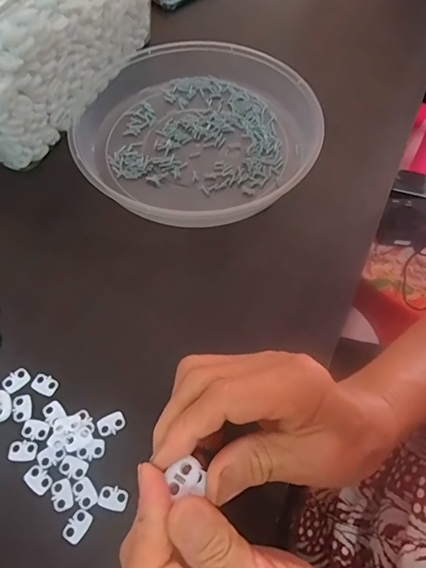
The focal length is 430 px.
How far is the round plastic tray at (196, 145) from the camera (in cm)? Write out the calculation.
Edges: (67, 134), (323, 134)
Physical span: about 25.4 cm
Span in the image = 323 - 67 = 256 px
Distance from the camera = focal length * physical span / span in the image = 430 * 25.4 / 256 = 42.7 cm
